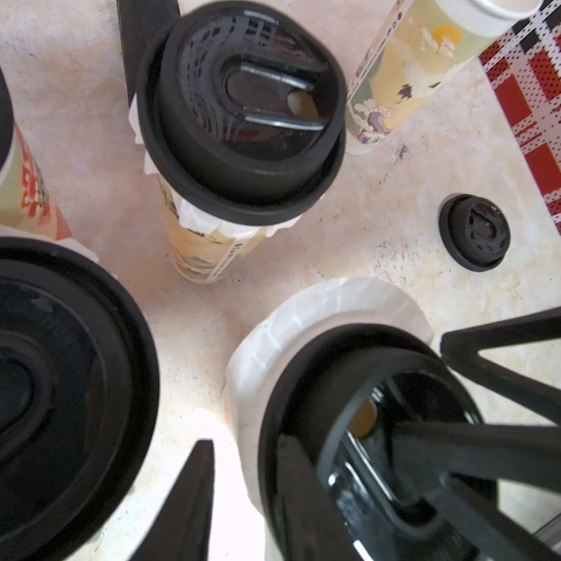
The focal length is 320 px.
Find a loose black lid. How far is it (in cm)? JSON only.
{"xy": [473, 232], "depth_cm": 35.8}
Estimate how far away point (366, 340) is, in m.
0.114
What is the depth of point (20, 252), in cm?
9.4
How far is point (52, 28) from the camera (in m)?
0.308
